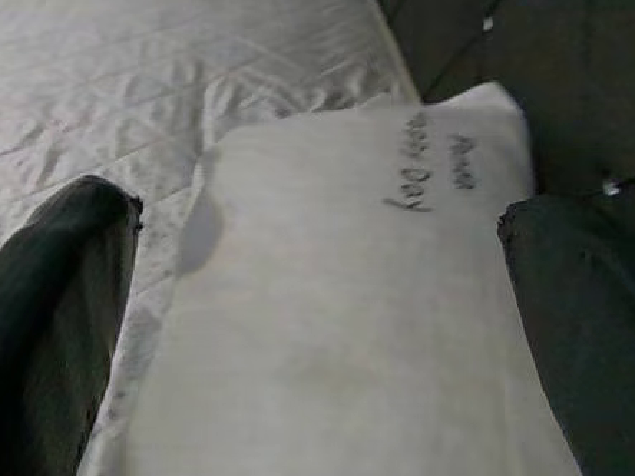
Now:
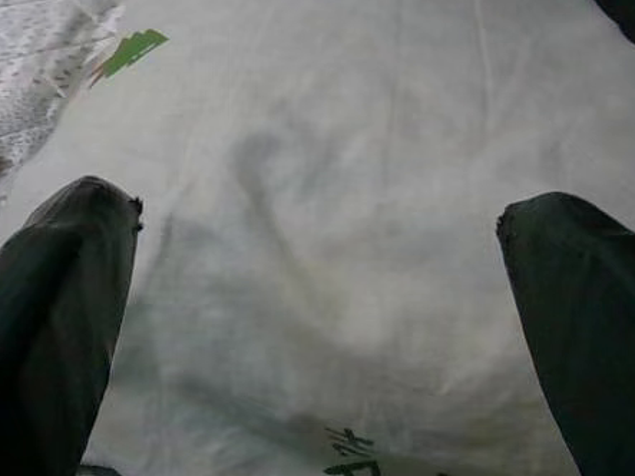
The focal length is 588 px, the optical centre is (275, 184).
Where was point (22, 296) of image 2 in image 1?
on the gripper
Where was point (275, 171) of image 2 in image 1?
out of view
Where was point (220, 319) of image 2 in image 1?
out of view
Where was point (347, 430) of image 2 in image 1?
out of view
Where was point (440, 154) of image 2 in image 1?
out of view
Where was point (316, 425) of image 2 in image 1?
out of view
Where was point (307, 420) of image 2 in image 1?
out of view
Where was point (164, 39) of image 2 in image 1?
out of view
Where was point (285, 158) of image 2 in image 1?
out of view
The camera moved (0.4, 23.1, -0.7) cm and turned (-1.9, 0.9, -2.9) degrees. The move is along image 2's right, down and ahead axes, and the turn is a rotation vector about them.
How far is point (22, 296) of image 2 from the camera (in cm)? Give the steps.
Same point in image 1: it moves with the camera, so can't triangulate
Depth ≈ 6.4 cm
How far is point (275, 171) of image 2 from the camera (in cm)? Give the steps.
Same point in image 1: out of view, so can't triangulate
Depth ≈ 21.0 cm
